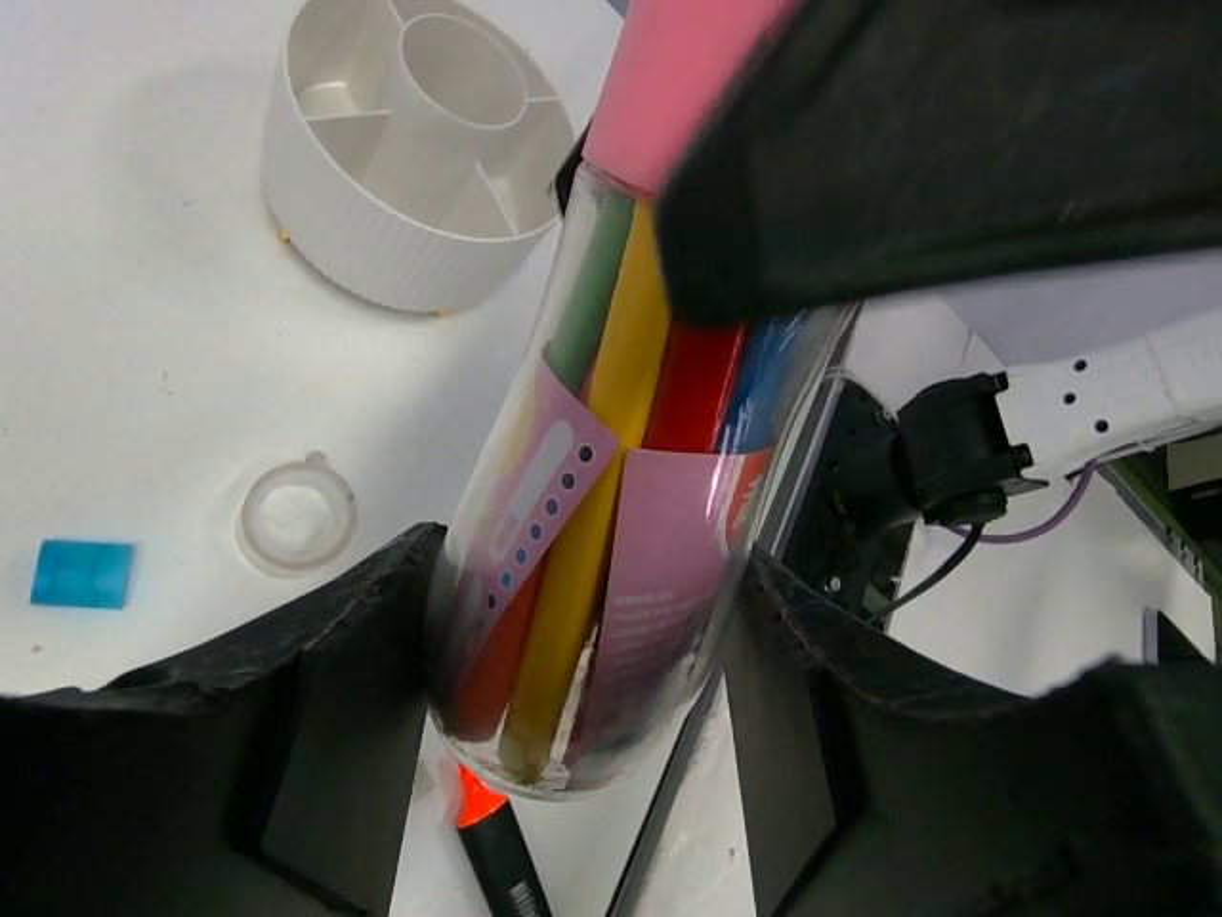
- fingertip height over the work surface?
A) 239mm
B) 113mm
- A) 239mm
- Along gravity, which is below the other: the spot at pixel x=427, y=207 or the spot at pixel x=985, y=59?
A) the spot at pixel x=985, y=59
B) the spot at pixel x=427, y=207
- B) the spot at pixel x=427, y=207
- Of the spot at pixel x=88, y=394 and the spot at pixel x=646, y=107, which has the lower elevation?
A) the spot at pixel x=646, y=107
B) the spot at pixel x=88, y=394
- B) the spot at pixel x=88, y=394
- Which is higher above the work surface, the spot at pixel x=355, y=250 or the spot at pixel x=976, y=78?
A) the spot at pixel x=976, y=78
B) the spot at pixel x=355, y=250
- A) the spot at pixel x=976, y=78
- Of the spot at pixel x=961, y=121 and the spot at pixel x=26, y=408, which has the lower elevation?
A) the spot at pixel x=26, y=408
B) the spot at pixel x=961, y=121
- A) the spot at pixel x=26, y=408
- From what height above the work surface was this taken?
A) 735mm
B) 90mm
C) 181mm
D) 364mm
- D) 364mm
